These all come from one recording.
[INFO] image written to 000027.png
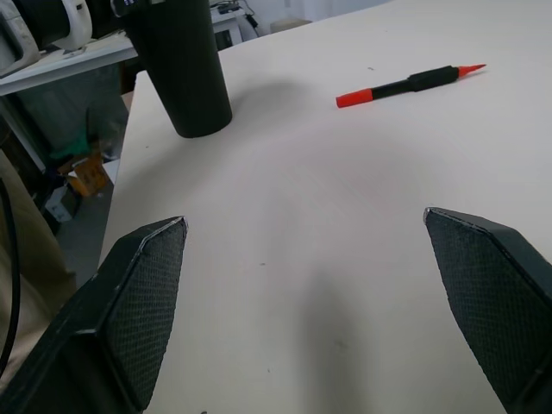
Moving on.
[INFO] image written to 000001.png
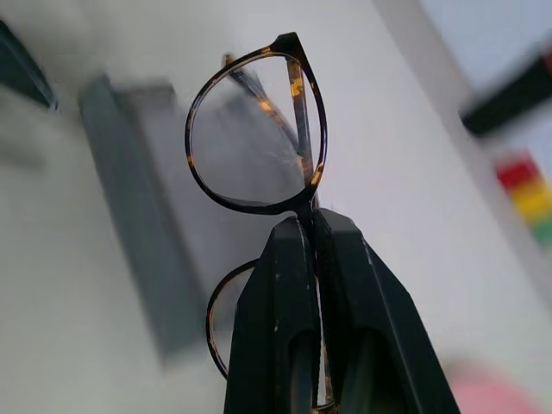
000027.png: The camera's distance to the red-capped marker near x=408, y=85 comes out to 30.8 cm.
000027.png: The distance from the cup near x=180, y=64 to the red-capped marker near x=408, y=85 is 20.4 cm.
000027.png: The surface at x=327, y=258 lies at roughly 17.9 cm from the camera.
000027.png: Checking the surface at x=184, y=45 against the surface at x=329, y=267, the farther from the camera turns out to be the surface at x=184, y=45.
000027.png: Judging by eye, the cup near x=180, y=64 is 28.9 cm from the camera.
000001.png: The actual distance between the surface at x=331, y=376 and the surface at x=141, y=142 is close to 18.7 cm.
